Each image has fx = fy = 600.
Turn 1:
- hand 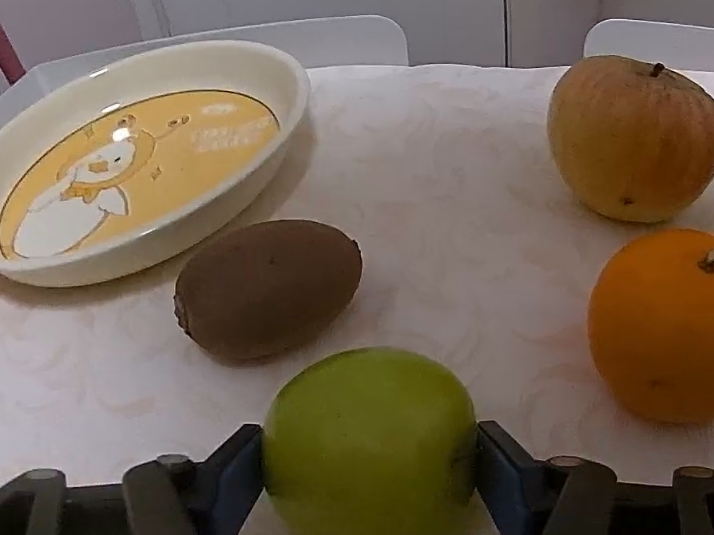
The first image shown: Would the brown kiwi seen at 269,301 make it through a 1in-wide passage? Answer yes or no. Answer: No.
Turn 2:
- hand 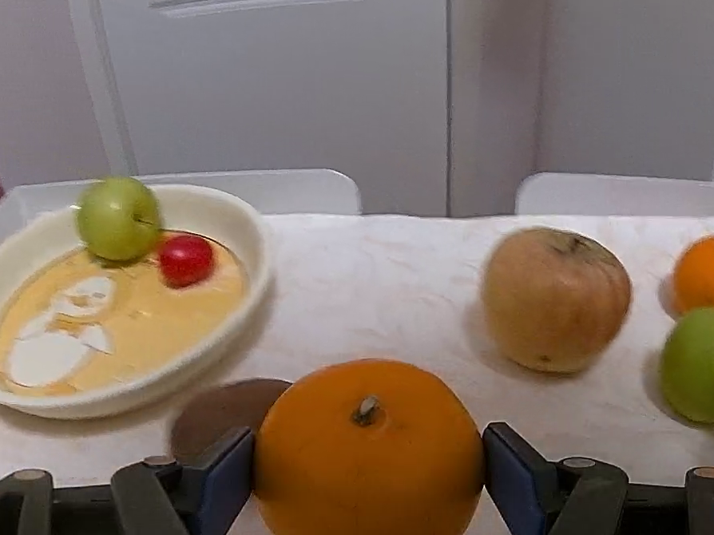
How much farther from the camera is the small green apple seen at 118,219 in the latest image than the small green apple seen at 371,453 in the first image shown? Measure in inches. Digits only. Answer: 8.8
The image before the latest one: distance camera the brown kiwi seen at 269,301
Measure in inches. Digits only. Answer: 7.5
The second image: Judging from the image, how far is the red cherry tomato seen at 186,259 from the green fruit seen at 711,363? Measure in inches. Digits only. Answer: 11.3
